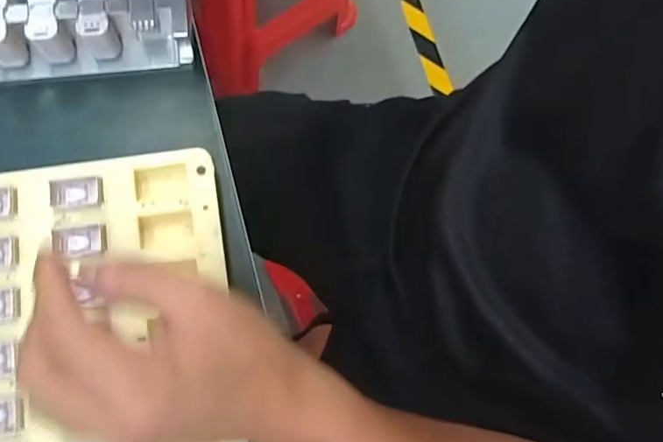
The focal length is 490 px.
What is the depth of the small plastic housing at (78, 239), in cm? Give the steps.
Edges: (51, 245), (106, 238)
Real span ≈ 3.5 cm
Span in the image = √((106 − 51)² + (245 − 238)²) = 55 px
Distance from the camera = focal length × real span ÷ span in the image = 490 × 3.5 ÷ 55 = 31.2 cm
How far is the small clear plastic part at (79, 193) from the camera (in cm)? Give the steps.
Edges: (49, 196), (102, 191)
Real span ≈ 3.5 cm
Span in the image = √((102 − 49)² + (196 − 191)²) = 53 px
Distance from the camera = focal length × real span ÷ span in the image = 490 × 3.5 ÷ 53 = 32.4 cm
